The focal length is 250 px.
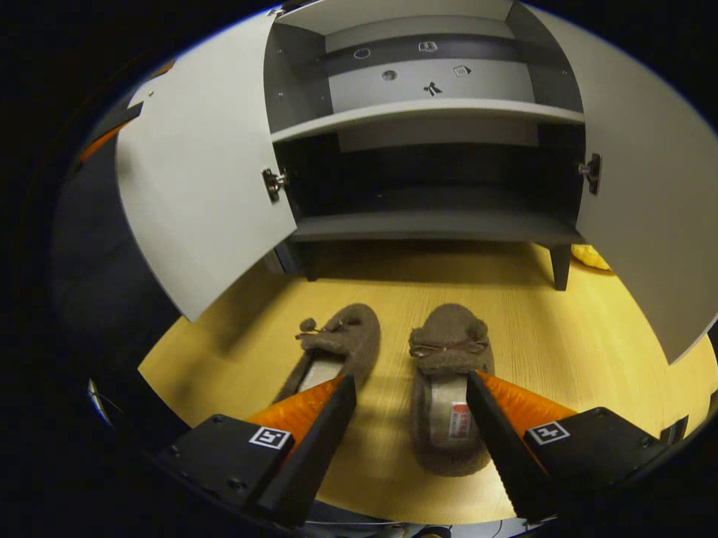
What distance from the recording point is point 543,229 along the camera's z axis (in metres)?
0.26

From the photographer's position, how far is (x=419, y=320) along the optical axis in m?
0.34

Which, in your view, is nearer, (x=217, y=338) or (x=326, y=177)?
(x=217, y=338)

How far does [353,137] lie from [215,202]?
1.475ft

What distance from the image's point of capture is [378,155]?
0.56 metres

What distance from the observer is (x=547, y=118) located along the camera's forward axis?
0.569 feet

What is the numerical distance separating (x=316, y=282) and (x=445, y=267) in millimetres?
267

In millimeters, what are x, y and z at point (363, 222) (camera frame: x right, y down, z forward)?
(6, -87, 387)

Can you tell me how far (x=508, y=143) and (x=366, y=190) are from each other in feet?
1.25

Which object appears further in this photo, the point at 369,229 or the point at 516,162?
the point at 516,162

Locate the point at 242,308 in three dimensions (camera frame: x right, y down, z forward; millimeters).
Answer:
(-274, 98, 503)

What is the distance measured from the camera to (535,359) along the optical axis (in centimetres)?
21.2

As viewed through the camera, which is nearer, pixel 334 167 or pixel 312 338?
pixel 312 338

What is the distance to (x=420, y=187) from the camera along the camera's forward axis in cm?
51.8

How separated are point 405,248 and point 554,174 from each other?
14.69 inches

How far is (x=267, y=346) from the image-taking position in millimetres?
381

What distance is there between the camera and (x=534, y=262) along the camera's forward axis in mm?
371
